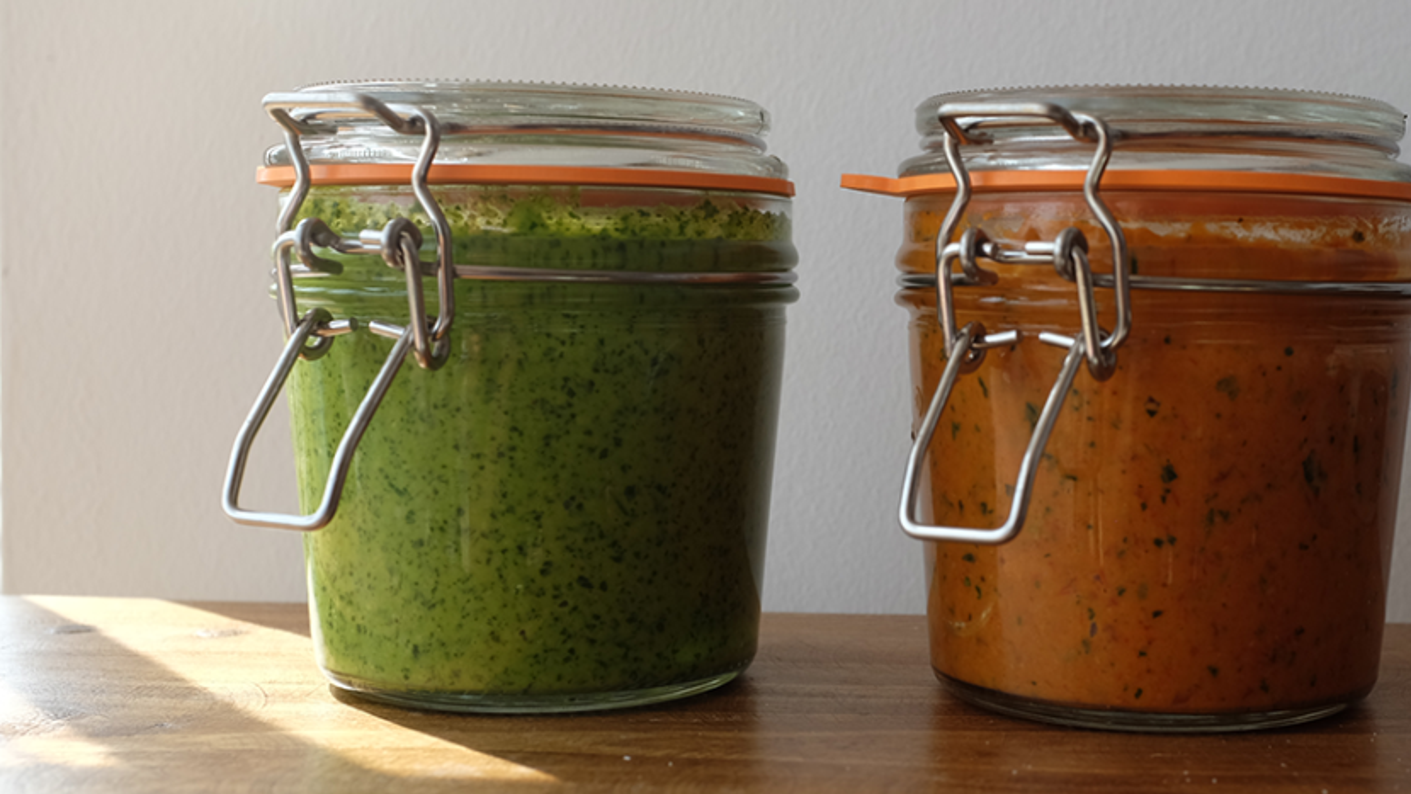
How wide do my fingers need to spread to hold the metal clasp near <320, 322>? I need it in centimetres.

That'd be about 3.0 cm.

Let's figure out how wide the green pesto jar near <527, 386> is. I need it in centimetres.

It measures about 9.3 cm.

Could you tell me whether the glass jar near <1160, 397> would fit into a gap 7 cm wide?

no

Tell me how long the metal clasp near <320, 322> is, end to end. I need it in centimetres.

around 7.4 cm

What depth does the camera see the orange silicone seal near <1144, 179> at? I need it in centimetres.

The depth is 41.2 cm.

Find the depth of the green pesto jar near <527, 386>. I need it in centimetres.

42.7 cm.

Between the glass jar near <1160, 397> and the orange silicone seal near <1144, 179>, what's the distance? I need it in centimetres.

I'd say 3.7 cm.

